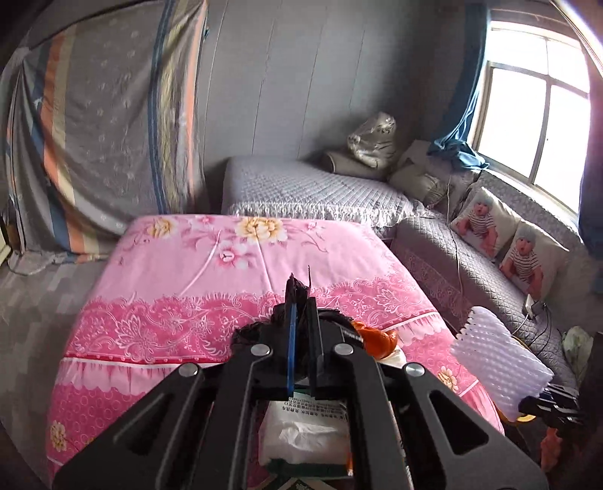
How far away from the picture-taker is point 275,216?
102.6 centimetres

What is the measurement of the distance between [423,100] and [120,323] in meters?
2.799

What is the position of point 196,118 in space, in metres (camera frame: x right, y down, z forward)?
(-0.642, -0.777, 1.158)

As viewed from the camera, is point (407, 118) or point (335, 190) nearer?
point (335, 190)

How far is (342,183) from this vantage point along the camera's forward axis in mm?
1552

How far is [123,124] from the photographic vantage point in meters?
0.864

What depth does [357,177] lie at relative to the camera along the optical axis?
5.937 ft

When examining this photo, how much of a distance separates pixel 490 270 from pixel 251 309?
1.203 meters

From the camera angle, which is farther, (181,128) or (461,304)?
(181,128)

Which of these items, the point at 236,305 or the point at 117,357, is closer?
the point at 117,357

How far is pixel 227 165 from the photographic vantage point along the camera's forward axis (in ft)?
4.939

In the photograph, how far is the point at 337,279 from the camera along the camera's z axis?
0.468 metres

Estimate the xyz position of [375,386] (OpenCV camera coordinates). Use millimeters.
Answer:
(22, 43, 58)

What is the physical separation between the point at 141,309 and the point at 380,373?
0.382 metres

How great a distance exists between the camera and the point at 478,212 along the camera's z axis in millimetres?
1129

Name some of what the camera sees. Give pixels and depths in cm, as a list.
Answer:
- pink bed (189,271): 40.7 cm

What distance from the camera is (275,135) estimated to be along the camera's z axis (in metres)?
1.724

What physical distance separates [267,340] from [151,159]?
137.3 cm
